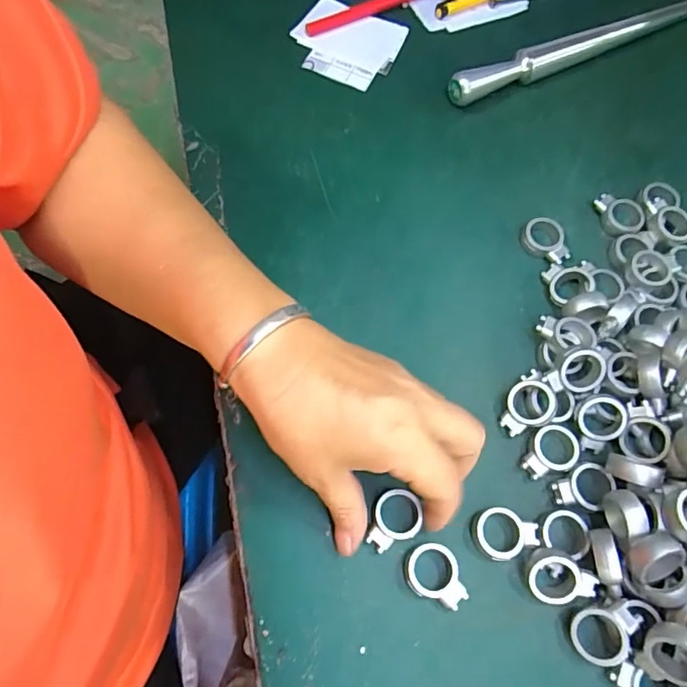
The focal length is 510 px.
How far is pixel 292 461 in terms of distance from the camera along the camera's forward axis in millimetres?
238

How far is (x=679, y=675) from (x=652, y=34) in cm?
44.9

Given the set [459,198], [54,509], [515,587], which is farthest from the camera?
[459,198]

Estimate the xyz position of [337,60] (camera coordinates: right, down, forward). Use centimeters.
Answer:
(-0.4, -22.0, 40.1)

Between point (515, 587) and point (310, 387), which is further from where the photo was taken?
point (515, 587)

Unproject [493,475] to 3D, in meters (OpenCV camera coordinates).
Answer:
(0.086, 0.076, 0.294)

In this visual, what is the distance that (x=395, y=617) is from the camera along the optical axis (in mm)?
261

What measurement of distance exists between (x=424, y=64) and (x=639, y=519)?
354 mm

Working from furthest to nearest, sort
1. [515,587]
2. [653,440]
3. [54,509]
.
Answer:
1. [653,440]
2. [515,587]
3. [54,509]

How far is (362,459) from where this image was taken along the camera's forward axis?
0.23 m

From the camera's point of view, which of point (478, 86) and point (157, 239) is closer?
point (157, 239)

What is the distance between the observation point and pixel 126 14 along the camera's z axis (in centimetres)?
152.5

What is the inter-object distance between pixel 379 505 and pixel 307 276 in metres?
0.15

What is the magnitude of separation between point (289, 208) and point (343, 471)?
193 millimetres

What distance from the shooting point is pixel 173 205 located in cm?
26.0

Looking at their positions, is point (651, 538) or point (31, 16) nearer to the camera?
point (31, 16)

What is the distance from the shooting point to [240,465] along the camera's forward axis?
0.932 ft

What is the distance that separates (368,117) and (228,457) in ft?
0.86

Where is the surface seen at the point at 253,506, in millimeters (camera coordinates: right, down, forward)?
(-49, 89, 277)

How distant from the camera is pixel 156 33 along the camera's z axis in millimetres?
1531

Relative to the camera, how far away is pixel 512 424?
11.66 inches

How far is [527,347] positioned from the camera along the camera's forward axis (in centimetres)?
32.1

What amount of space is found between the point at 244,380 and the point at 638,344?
0.753ft
